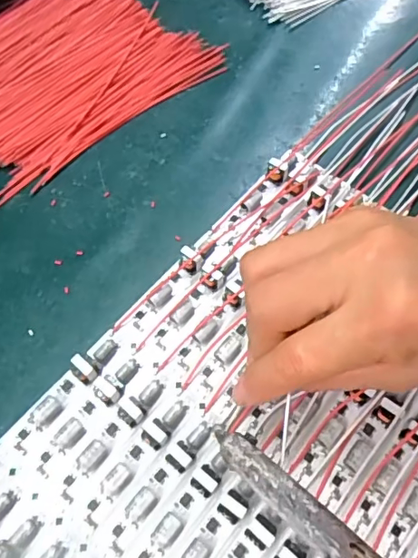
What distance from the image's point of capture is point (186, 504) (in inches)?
9.01

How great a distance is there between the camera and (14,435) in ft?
0.787

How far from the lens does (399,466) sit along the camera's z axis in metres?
0.227

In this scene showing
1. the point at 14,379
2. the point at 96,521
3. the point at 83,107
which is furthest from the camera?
the point at 83,107

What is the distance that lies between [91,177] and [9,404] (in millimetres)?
132

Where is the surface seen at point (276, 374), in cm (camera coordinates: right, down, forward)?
(2.6, 3.6, 20.0)

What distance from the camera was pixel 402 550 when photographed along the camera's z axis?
0.218 meters

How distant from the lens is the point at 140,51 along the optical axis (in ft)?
1.092

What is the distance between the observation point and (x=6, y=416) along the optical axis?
24.4 cm

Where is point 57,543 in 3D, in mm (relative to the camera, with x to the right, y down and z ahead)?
(-63, 109, 221)

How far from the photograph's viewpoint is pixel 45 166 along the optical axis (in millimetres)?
301

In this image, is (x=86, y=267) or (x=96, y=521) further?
(x=86, y=267)

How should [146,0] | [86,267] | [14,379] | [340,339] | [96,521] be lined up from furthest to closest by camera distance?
[146,0]
[86,267]
[14,379]
[96,521]
[340,339]

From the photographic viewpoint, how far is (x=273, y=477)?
185 mm

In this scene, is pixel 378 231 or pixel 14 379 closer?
pixel 378 231

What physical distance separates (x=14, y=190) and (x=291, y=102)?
18.0 cm

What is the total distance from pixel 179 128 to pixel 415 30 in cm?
18.6

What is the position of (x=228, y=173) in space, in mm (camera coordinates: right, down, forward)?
(11, -63, 304)

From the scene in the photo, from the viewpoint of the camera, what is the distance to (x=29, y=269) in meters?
0.276

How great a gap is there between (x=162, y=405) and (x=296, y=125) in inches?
7.47

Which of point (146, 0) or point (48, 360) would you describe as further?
point (146, 0)

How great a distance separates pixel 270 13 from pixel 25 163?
7.96 inches

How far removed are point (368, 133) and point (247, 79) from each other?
88 mm
